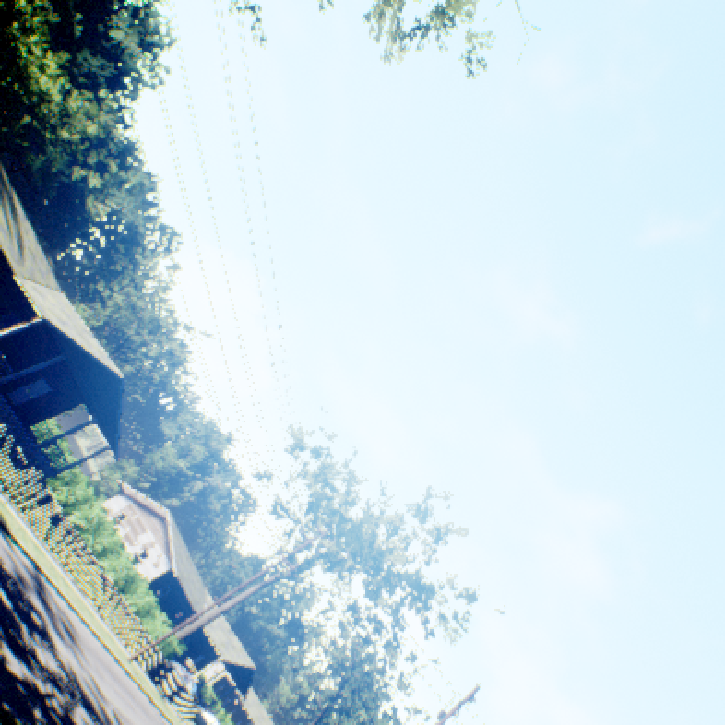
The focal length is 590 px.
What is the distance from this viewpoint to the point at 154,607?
36.5 metres

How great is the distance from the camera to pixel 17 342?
36056mm

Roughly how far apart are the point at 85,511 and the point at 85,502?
2.55 feet

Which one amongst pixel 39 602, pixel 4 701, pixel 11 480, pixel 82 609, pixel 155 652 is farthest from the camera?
pixel 155 652

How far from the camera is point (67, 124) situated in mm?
58087

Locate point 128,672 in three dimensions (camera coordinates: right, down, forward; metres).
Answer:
(-10.63, 14.30, 26.59)

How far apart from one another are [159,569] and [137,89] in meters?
63.5

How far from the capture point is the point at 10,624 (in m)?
13.1

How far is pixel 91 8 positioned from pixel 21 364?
5923 centimetres

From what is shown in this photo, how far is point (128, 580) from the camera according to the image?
127 ft

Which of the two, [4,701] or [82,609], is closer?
[4,701]

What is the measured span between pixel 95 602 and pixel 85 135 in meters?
54.0

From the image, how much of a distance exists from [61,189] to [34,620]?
215 feet

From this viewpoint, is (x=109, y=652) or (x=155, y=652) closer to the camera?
(x=109, y=652)

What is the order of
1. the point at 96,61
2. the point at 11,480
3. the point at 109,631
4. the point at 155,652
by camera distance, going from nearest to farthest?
the point at 11,480 → the point at 109,631 → the point at 155,652 → the point at 96,61

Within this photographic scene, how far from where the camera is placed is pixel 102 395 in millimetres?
35365

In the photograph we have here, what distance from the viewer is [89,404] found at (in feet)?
116

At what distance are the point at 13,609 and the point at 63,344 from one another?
20.8 meters

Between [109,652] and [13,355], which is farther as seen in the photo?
[13,355]

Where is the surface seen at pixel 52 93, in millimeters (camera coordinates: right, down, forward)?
(-27429, -23549, 56624)

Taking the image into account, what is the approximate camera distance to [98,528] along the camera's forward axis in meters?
40.7

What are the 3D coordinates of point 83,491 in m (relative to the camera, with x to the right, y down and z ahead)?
(-19.84, 9.56, 43.03)

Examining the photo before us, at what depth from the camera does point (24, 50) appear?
60230mm
